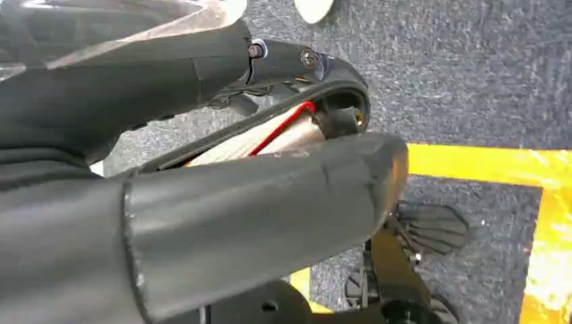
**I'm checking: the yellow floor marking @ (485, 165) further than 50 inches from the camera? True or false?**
False.

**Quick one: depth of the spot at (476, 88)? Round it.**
It's 20 inches away.

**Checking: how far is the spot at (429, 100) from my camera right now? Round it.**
22 inches or so.

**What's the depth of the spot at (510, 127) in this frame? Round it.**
19 inches, roughly.

